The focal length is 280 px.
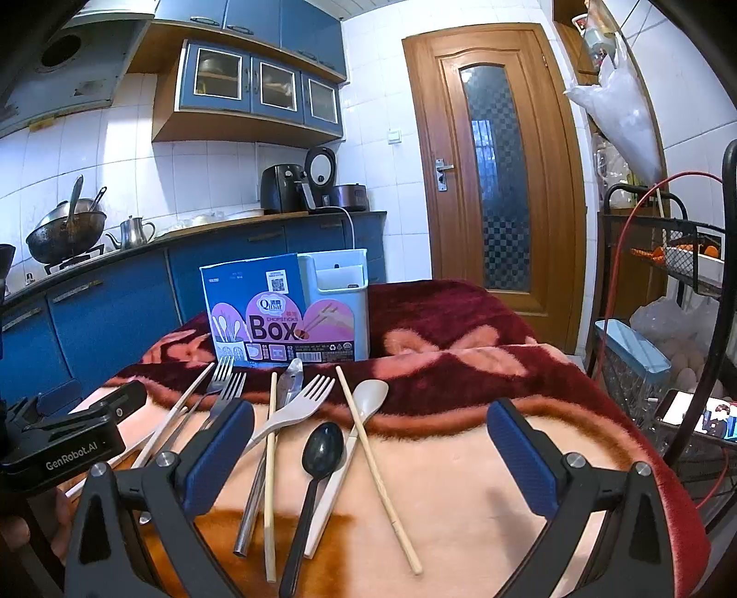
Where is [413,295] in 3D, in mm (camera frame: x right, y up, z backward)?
(77, 41, -487)

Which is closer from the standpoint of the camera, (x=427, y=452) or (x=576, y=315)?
(x=427, y=452)

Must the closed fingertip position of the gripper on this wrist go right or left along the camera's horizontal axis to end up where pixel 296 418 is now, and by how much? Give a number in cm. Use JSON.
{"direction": "left", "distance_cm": 5.2}

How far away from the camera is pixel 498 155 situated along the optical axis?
1.156 m

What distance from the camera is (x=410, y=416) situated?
0.641 feet

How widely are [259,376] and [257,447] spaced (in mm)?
106

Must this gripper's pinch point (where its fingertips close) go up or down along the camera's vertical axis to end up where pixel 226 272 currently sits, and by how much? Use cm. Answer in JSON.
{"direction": "up", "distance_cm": 8.5}

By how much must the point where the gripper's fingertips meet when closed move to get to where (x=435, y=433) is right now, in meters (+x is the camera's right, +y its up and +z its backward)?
(0.043, -0.040, -0.045)

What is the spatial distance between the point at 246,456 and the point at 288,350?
5.36 inches

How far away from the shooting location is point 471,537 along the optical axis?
9.7 cm

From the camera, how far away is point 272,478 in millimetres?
140

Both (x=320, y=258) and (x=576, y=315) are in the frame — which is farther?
(x=576, y=315)

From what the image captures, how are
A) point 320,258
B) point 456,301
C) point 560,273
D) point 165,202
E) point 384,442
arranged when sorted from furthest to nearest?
point 560,273 → point 165,202 → point 456,301 → point 320,258 → point 384,442

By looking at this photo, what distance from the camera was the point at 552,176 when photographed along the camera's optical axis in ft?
3.458

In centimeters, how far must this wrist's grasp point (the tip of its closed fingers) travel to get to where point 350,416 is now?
8.3

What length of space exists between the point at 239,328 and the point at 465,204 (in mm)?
1375

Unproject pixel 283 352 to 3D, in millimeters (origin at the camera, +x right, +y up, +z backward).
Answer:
(-90, -35, -287)

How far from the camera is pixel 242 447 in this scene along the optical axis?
0.300 ft

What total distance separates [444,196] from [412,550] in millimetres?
1533

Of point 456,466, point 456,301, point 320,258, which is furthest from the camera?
point 456,301

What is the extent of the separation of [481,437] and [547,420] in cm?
5.3

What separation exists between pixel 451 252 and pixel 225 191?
1253 mm

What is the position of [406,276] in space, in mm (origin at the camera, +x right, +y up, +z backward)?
(224, 258, -1674)

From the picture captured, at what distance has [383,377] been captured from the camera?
9.83 inches

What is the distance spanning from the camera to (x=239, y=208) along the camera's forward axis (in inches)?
51.61

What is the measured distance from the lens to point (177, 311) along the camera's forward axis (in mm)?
666

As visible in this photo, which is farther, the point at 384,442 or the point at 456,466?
the point at 384,442
